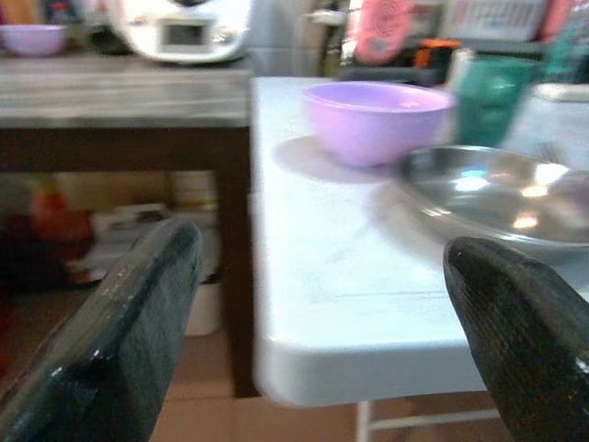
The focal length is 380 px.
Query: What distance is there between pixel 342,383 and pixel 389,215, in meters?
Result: I get 0.140m.
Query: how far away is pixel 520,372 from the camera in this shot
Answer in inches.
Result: Looks like 2.7in.
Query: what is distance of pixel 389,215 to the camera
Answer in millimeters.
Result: It's roughly 282mm from the lens.
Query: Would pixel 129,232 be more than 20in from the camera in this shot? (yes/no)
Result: yes
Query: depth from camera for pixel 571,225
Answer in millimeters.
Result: About 260mm from the camera.
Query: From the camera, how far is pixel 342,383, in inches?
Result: The camera is 7.0in from pixel 342,383.
